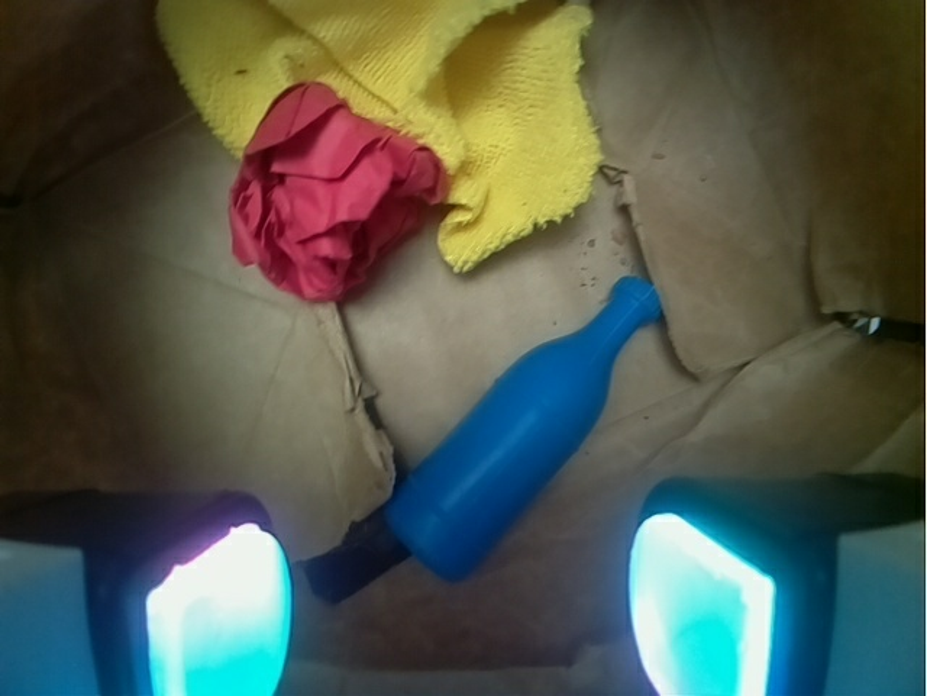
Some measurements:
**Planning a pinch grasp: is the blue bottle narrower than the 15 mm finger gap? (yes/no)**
No

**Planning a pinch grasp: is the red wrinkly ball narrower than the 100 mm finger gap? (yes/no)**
Yes

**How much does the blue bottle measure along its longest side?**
Approximately 112 mm.

